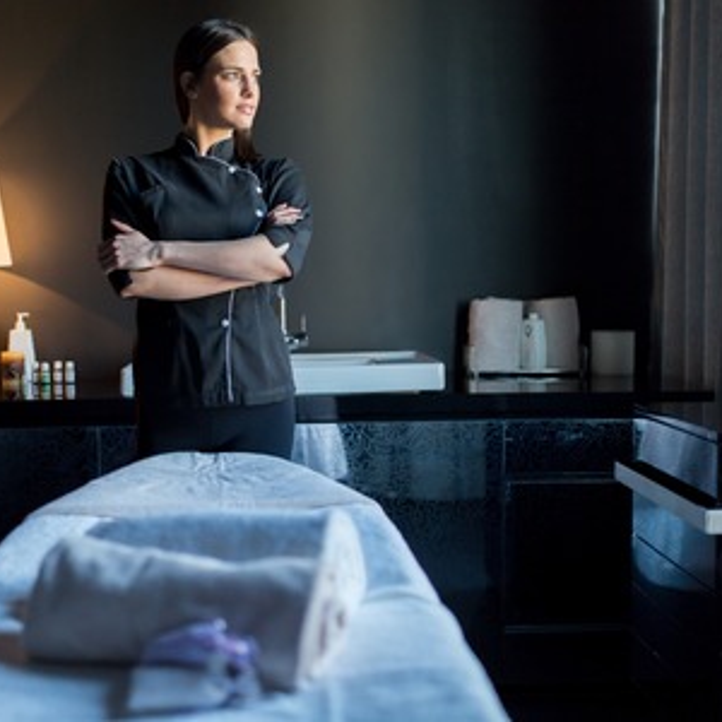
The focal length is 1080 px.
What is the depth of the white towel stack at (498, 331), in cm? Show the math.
Endpoints: (494, 297), (494, 373)
Actual size ≈ 21.2 cm
Size in the image = 373 − 297 = 76 px
Depth = focal length × actual size ÷ size in the image = 1080 × 21.2 ÷ 76 = 301.3 cm
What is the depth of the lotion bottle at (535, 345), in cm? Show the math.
Endpoints: (535, 312), (533, 372)
Actual size ≈ 16.7 cm
Size in the image = √((535 − 533)² + (372 − 312)²) = 60 px
Depth = focal length × actual size ÷ size in the image = 1080 × 16.7 ÷ 60 = 300.6 cm
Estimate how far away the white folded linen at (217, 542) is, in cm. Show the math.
Endpoints: (100, 522), (364, 595)
Actual size ≈ 25.0 cm
Size in the image = √((364 − 100)² + (595 − 522)²) = 274 px
Depth = focal length × actual size ÷ size in the image = 1080 × 25.0 ÷ 274 = 98.5 cm
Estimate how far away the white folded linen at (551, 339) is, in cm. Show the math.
Endpoints: (553, 297), (553, 373)
Actual size ≈ 21.4 cm
Size in the image = 373 − 297 = 76 px
Depth = focal length × actual size ÷ size in the image = 1080 × 21.4 ÷ 76 = 304.1 cm
